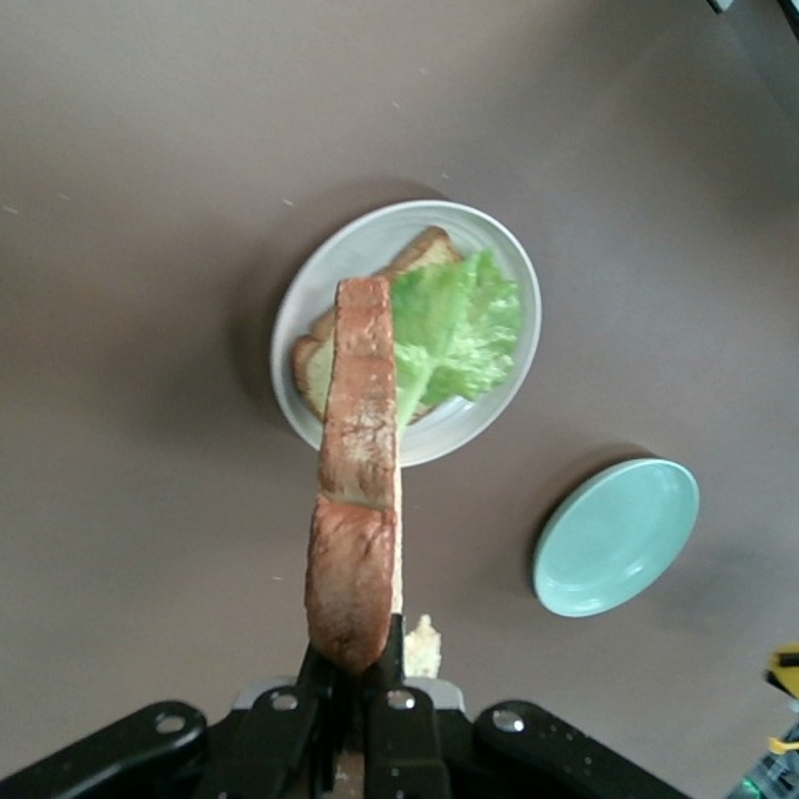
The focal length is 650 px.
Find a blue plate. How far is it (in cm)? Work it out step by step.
Pixel: (616, 533)
Opposite edges: (544, 606), (683, 467)
Apparent size = sqrt((683 - 544)**2 + (606 - 467)**2) = 197 px
True size ~ 20.3 cm
Depth = focal length * true size / apparent size = 650 * 20.3 / 197 = 67.0 cm
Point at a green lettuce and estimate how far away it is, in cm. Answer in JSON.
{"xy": [456, 315], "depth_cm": 42.3}
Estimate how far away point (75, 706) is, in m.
0.517
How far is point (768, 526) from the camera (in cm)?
82.4
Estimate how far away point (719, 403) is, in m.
0.657
